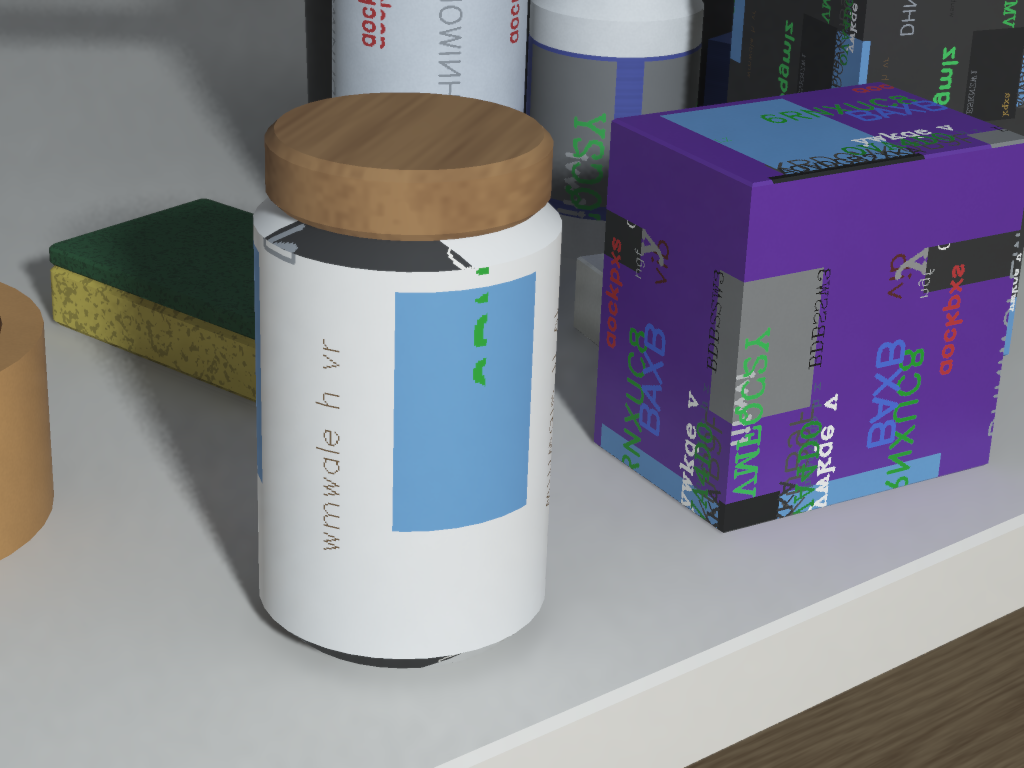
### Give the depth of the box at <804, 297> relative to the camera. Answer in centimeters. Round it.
51 cm

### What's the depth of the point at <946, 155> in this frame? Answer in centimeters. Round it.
52 cm

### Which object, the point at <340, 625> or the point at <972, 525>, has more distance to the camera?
The point at <972, 525>

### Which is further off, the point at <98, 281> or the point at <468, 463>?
The point at <98, 281>

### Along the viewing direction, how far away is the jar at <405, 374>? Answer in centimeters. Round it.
43 cm

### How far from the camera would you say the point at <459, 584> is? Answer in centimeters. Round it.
45 cm

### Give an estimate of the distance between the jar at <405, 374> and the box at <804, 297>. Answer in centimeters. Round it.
13 cm

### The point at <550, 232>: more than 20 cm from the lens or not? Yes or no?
Yes

